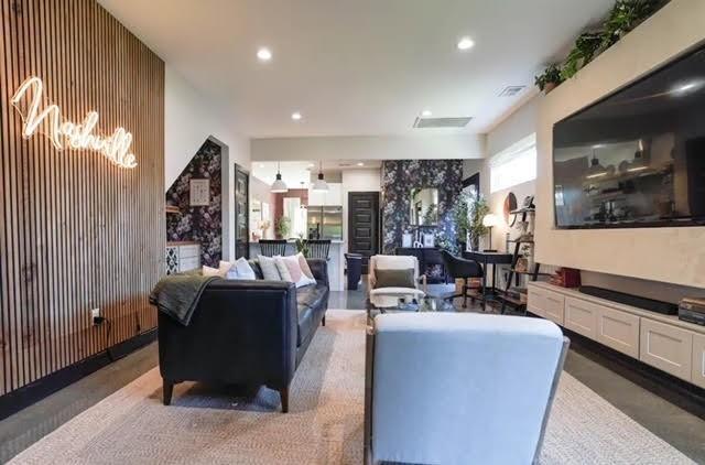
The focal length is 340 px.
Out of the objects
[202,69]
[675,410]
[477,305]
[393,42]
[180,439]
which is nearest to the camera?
[180,439]

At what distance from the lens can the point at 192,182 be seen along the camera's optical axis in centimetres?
595

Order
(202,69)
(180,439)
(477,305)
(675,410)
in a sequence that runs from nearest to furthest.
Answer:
(180,439) < (675,410) < (202,69) < (477,305)

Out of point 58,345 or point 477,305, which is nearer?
point 58,345

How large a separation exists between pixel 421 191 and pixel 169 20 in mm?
6169

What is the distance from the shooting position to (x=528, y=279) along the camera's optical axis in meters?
5.10

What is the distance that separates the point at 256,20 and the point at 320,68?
1059mm

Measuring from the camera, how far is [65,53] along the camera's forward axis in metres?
2.63

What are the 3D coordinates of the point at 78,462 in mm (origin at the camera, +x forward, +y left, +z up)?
(1721, 1367, -1147)

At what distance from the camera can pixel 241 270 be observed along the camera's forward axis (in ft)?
9.80

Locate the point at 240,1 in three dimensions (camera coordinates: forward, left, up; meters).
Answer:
(2.84, 0.92, 1.91)

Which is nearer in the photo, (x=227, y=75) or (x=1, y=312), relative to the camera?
(x=1, y=312)

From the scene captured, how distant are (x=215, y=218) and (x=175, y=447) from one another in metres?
4.53

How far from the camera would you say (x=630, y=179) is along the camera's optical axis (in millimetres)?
2850

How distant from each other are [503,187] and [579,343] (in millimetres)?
3253

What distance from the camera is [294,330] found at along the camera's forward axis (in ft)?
7.72

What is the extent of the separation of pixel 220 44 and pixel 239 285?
2705 millimetres

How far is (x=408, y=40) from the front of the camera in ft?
11.3

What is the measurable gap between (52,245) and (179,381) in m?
1.39

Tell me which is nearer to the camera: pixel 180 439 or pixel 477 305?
pixel 180 439

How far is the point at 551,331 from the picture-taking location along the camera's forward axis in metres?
1.30

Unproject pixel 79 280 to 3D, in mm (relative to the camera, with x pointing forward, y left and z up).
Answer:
(2762, 2186, -384)

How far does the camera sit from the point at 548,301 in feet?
12.9
